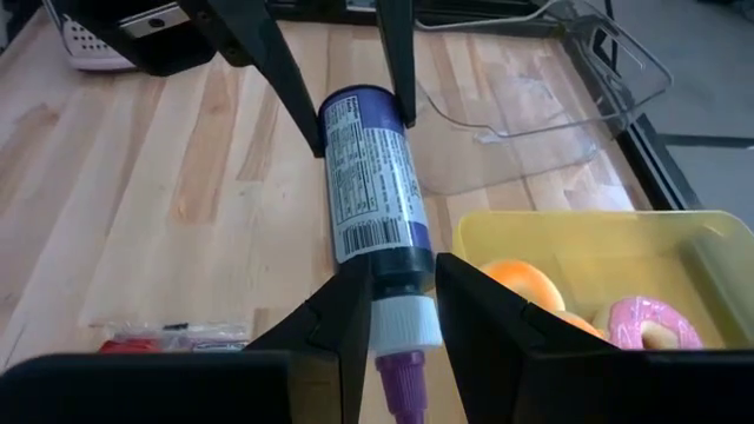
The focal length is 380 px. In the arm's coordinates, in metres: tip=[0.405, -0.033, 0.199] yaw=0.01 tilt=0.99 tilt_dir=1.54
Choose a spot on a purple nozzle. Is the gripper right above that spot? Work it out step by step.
Purple nozzle: pixel (398, 365)
Where the gripper would land: (413, 274)
Offset right in the picture ≈ -0.004 m
Offset up in the picture ≈ -0.022 m
Picture right, in the arm's axes = (cos(yaw), sin(yaw)) = (cos(0.01), sin(0.01)) = (1.000, 0.010)
Picture up, in the arm's axes = (-sin(yaw), cos(yaw)) = (-0.010, 1.000)
Move = offset right × picture right + offset up × picture up = -0.004 × (1.000, 0.010) + (-0.022) × (-0.010, 1.000) = (-0.004, -0.022) m
New position = tip + move = (0.405, -0.033) + (-0.004, -0.022) = (0.401, -0.055) m
Length of the move = √((-0.004)² + (-0.022)²) = 0.022 m
Lined up (within 0.02 m)? 0.022 ≥ 0.02, so no
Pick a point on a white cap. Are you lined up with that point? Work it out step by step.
White cap: pixel (404, 331)
Where the gripper would land: (413, 274)
Offset right in the picture ≈ -0.002 m
Offset up in the picture ≈ -0.015 m
Picture right, in the arm's axes = (cos(yaw), sin(yaw)) = (cos(0.01), sin(0.01)) = (1.000, 0.010)
Picture up, in the arm's axes = (-sin(yaw), cos(yaw)) = (-0.010, 1.000)
Move = offset right × picture right + offset up × picture up = -0.002 × (1.000, 0.010) + (-0.015) × (-0.010, 1.000) = (-0.002, -0.015) m
New position = tip + move = (0.405, -0.033) + (-0.002, -0.015) = (0.403, -0.048) m
Length of the move = √((-0.002)² + (-0.015)²) = 0.015 m
Lined up (within 0.02 m)? 0.015 < 0.02, so yes
